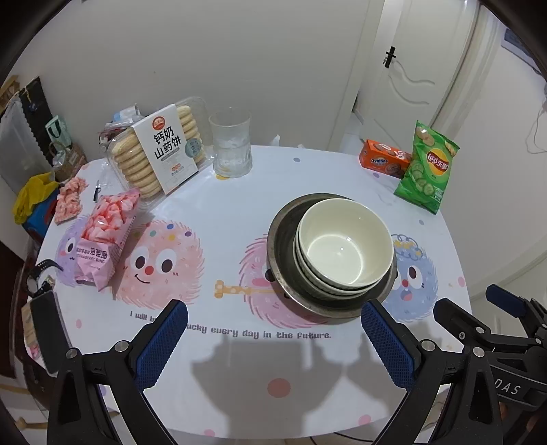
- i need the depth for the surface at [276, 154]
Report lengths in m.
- 0.436 m
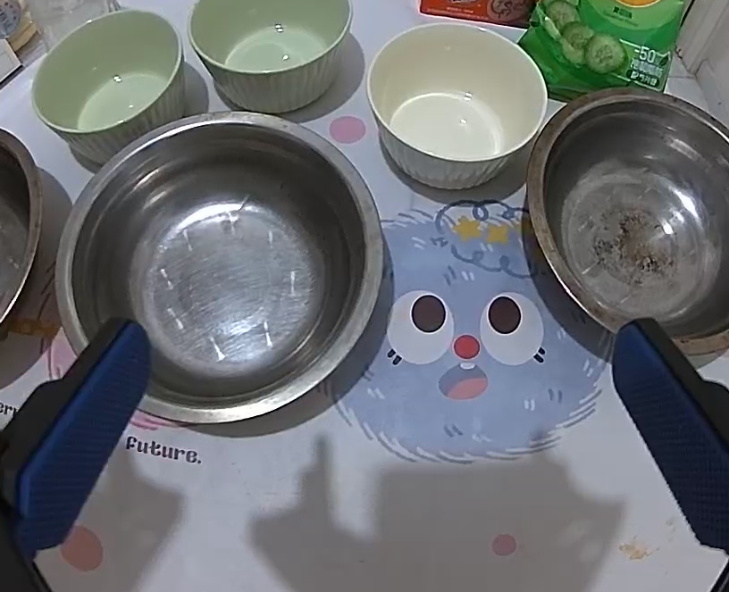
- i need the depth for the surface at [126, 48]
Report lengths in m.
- 0.362 m
